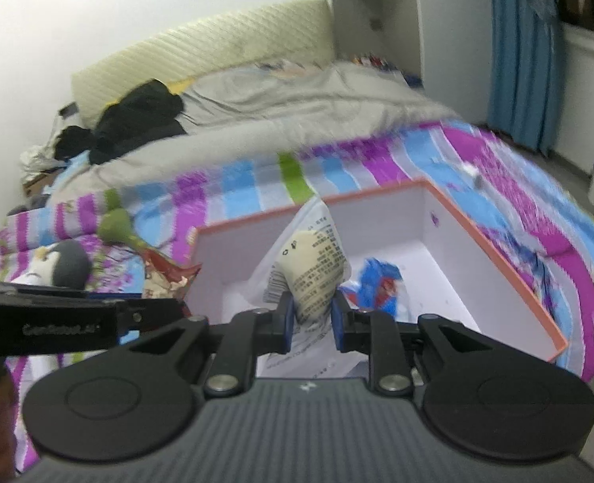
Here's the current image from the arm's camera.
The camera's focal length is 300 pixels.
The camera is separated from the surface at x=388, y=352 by 8 cm.
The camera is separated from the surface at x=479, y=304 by 30 cm.
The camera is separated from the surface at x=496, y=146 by 55 cm.
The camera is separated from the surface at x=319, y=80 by 103 cm.
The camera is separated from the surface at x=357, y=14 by 158 cm.
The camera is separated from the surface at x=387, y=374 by 6 cm.
